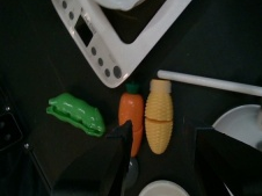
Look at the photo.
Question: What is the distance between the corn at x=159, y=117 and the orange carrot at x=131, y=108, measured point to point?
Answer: 4.1 centimetres

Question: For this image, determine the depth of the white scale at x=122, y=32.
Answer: 26.7 centimetres

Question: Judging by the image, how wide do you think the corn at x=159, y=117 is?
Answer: 3.9 centimetres

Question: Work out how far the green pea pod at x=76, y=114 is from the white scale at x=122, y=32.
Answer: 12.1 centimetres

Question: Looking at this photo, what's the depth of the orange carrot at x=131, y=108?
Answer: 25.9 centimetres

